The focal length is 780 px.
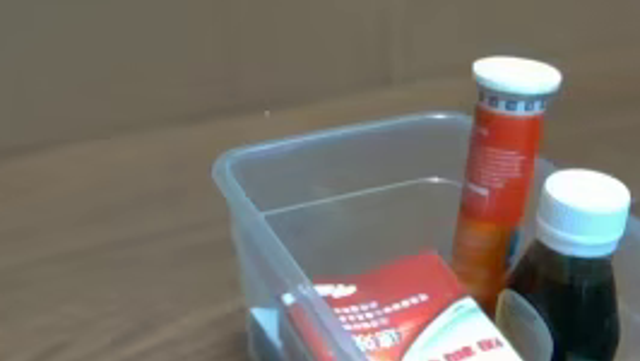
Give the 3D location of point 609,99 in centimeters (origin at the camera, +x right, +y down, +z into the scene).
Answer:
(23.6, -6.3, 66.6)

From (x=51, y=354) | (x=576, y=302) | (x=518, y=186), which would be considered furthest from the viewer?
(x=51, y=354)

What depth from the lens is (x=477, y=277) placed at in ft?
1.145

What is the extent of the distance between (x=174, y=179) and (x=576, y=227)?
32.7 centimetres

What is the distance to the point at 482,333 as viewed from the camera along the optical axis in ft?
0.952

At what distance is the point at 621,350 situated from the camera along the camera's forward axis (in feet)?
1.043

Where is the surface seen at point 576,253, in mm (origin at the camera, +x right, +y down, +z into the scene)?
(91, 27, 286)

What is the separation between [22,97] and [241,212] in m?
0.337

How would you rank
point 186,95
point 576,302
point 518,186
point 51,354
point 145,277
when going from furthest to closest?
point 186,95 → point 145,277 → point 51,354 → point 518,186 → point 576,302

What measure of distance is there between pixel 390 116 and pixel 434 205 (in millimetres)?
251

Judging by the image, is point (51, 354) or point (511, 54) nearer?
point (51, 354)

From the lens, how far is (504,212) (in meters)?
0.335

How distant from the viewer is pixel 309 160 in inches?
14.37

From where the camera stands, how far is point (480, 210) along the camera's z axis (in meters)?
0.337

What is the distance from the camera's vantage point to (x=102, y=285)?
0.431 m

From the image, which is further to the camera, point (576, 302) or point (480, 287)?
point (480, 287)

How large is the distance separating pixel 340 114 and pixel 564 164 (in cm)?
18.2

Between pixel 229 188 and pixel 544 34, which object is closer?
pixel 229 188

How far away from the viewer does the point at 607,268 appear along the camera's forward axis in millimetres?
289

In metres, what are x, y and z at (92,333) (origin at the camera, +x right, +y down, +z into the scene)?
(-0.118, 0.079, 0.392)

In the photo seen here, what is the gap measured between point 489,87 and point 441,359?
108mm

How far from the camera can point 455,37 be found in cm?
72.5

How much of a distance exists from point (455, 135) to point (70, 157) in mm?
317
